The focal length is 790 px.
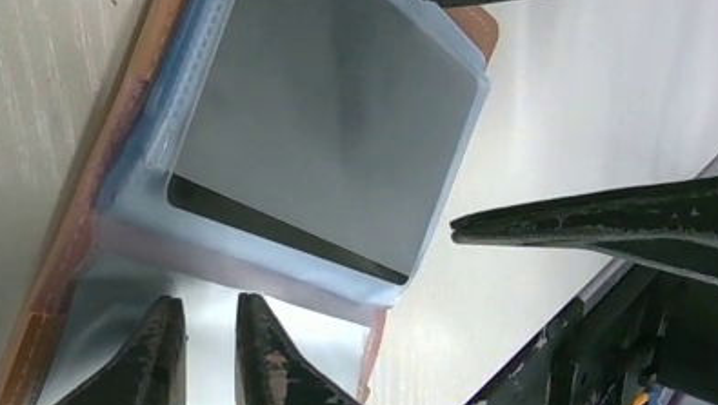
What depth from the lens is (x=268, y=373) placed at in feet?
0.328

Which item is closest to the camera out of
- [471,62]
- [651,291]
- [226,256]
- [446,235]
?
[226,256]

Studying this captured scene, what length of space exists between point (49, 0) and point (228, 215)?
50 millimetres

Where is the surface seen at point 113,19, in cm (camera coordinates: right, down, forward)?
(-4.0, -3.0, 12.5)

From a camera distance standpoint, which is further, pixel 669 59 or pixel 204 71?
pixel 669 59

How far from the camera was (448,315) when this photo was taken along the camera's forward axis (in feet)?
0.821

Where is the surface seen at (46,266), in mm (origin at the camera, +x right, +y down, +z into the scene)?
(-52, 11, 125)

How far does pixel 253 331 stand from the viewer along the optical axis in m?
0.118

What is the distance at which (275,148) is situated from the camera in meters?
0.150

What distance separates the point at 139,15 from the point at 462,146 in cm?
9.9

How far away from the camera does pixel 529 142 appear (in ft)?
0.868

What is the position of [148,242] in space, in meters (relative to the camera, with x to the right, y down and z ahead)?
(-0.038, 0.007, 0.137)

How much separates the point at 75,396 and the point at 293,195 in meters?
0.075

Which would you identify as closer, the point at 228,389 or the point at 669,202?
the point at 669,202

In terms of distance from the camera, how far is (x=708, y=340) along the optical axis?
1.217 feet

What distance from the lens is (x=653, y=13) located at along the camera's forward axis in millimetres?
323

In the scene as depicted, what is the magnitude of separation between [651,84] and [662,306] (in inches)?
4.11

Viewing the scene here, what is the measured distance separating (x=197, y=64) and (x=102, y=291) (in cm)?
4.3

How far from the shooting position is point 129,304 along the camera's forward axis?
138mm

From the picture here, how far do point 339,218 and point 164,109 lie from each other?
0.055 metres

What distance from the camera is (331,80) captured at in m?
0.159

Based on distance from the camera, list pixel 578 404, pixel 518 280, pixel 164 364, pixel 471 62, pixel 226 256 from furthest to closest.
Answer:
pixel 578 404 → pixel 518 280 → pixel 471 62 → pixel 226 256 → pixel 164 364

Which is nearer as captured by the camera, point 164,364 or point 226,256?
point 164,364
